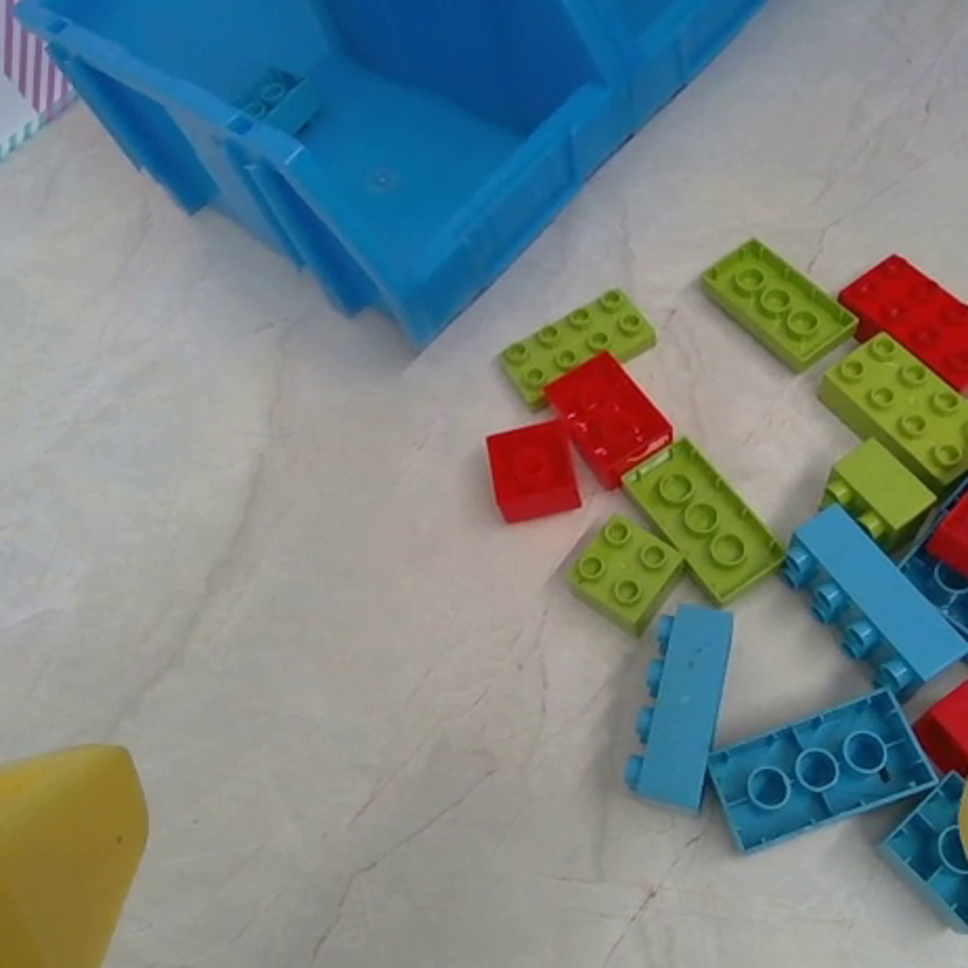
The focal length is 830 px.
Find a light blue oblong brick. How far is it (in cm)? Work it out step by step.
Position in the image: (684, 707)
Edges: (660, 804), (702, 605)
Size in pixels = sqrt((702 - 660)^2 + (804 - 605)^2) = 203 px
Physical size: about 6.4 cm
Depth = focal length * physical size / size in pixels = 830 * 6.4 / 203 = 26.2 cm
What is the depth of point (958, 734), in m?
0.24
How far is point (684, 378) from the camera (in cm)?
35.4
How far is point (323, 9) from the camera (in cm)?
46.7
